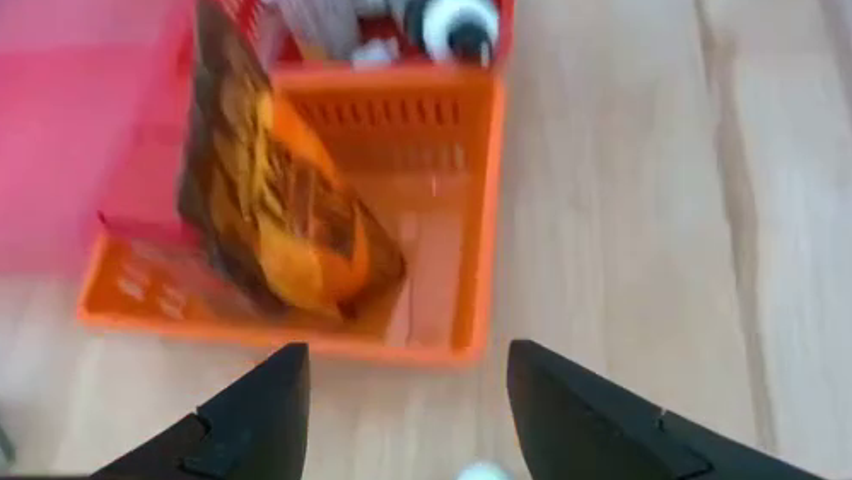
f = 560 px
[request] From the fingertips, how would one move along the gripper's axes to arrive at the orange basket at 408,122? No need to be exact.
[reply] To get to the orange basket at 408,122: 1 cm right, 3 cm up and 14 cm forward.
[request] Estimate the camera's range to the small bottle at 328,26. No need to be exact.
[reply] That's 27 cm.
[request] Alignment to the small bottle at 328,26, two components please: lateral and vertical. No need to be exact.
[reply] I'd say 2 cm left and 7 cm up.
